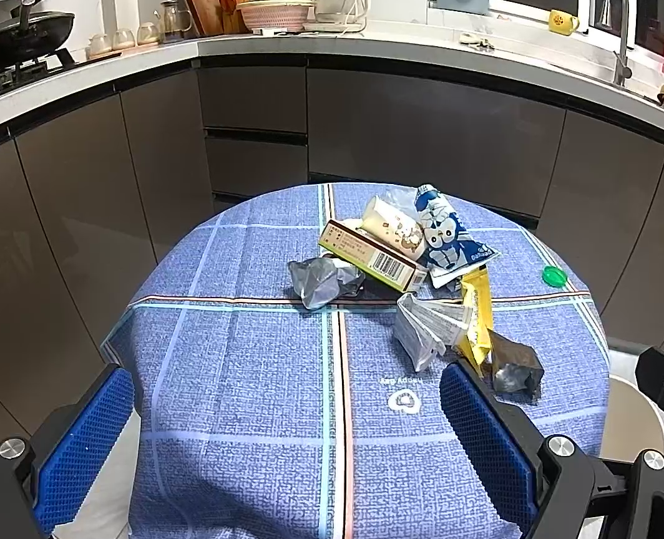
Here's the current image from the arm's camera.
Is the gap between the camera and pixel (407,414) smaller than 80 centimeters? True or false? True
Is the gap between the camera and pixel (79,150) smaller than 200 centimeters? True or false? True
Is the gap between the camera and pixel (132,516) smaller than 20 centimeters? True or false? False
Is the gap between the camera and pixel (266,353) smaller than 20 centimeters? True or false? False
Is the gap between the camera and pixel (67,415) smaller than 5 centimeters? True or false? False
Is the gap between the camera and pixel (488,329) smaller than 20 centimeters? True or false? False
